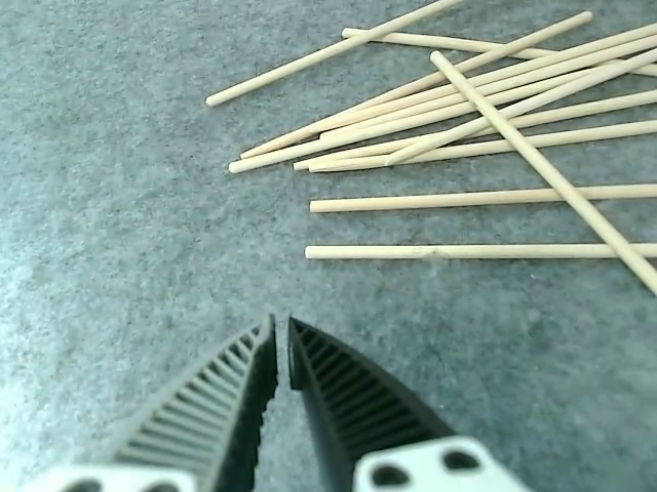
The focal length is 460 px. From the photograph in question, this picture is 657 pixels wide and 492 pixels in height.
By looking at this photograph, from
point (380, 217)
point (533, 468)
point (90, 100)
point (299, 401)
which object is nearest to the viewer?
point (533, 468)

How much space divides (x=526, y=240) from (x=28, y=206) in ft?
0.795

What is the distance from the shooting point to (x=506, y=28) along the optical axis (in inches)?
10.10

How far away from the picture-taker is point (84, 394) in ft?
0.606

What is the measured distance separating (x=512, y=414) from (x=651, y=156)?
0.429 feet

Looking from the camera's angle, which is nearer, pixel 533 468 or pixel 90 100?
pixel 533 468

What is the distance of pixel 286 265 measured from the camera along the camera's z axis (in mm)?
200

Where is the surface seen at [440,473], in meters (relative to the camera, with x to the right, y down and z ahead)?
(0.018, 0.035, 0.072)

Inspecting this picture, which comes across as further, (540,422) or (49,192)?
(49,192)

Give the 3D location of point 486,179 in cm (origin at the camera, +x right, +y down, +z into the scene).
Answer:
(7.1, -3.0, 20.7)

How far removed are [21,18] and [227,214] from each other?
261 millimetres

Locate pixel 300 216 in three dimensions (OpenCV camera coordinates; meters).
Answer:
(-0.012, -0.014, 0.212)

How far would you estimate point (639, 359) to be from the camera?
161 mm

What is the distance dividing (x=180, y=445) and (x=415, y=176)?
0.162m

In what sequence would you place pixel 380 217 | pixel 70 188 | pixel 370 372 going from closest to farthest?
pixel 370 372
pixel 380 217
pixel 70 188

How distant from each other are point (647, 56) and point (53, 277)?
0.977 ft

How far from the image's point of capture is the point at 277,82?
260mm

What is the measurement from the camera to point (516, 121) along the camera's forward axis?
21.6cm

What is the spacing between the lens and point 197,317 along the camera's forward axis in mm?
194

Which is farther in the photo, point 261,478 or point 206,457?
point 261,478

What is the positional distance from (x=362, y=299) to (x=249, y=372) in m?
0.090

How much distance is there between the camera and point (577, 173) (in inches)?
7.95

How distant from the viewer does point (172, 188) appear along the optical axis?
0.232 meters
